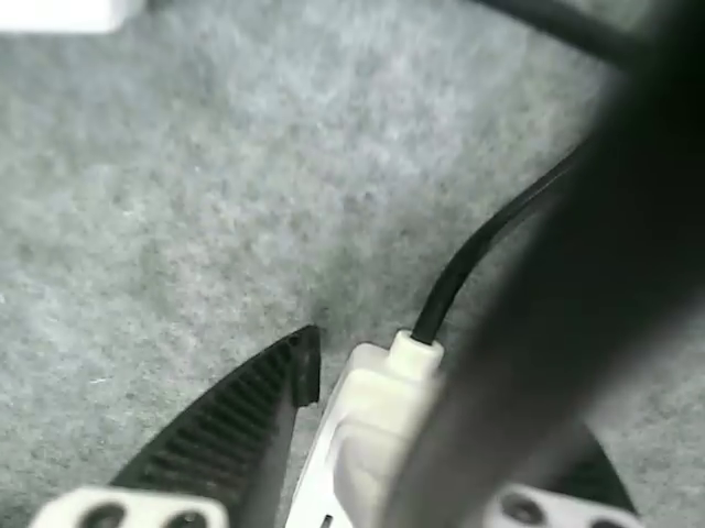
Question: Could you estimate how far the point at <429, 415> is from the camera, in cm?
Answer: That's 10.3 cm.

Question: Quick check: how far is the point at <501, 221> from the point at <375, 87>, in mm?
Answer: Estimated: 38 mm.

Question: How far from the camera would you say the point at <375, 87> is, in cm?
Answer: The point at <375, 87> sits about 9.4 cm away.

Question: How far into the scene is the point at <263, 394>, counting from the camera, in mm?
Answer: I'd say 101 mm.

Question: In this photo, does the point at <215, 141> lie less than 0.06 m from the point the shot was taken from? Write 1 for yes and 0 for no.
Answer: 0

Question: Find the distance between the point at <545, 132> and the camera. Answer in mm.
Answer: It's about 96 mm away.

